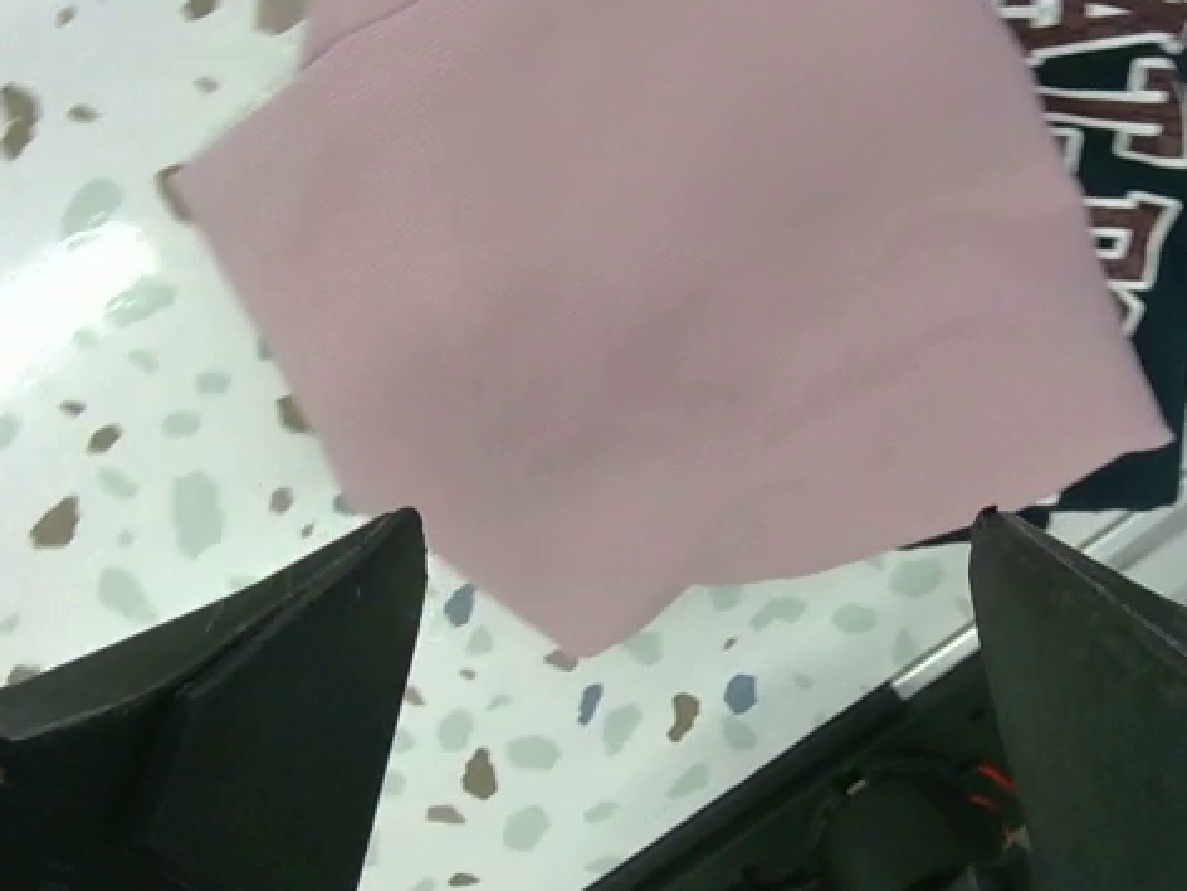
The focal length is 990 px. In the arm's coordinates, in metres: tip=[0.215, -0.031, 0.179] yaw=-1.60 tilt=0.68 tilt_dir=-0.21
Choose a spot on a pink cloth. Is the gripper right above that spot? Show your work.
Pink cloth: at (652, 240)
Spot straight below the gripper: (631, 388)
Offset right in the picture ≈ 0.006 m
Offset up in the picture ≈ 0.040 m
Picture right, in the arm's axes = (cos(yaw), sin(yaw)) = (cos(-1.60), sin(-1.60)) = (-0.029, -1.000)
Picture up, in the arm's axes = (-sin(yaw), cos(yaw)) = (1.000, -0.029)
Move = offset right × picture right + offset up × picture up = 0.006 × (-0.029, -1.000) + 0.040 × (1.000, -0.029) = (0.040, -0.007) m
New position = tip + move = (0.215, -0.031) + (0.040, -0.007) = (0.255, -0.038) m
Distance to move = √(0.040² + (-0.007)²) = 0.041 m
Lined up (within 0.02 m)? 0.041 ≥ 0.02, so no
